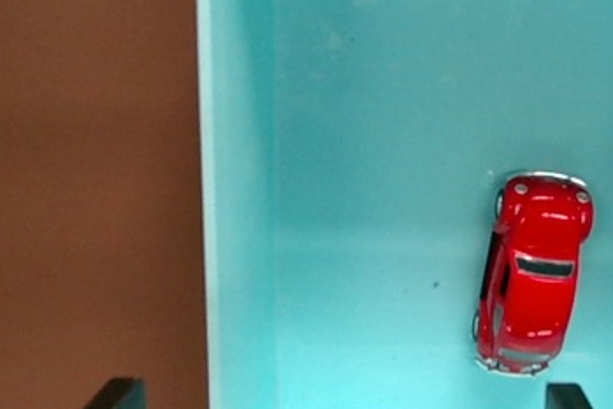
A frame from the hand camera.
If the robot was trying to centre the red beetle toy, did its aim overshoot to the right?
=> No
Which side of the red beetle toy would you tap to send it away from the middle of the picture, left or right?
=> Left
